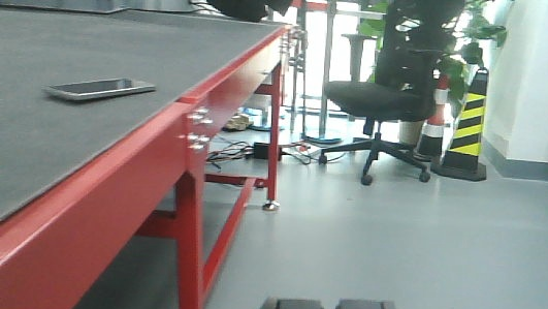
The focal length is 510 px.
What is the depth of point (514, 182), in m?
2.968
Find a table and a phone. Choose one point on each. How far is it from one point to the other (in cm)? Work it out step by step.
Table: at (63, 237), depth ≈ 42.2 cm
Phone: at (99, 91), depth ≈ 72.2 cm
Difference in the image plane ≈ 22.1 cm
Depth difference = 72.2 - 42.2 = 30.0 cm
Straight-line distance = √(difference in the image plane² + depth difference²) = √(22.1² + 30.0²) = 37.3 cm
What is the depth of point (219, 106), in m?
0.860
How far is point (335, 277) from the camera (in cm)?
186.9
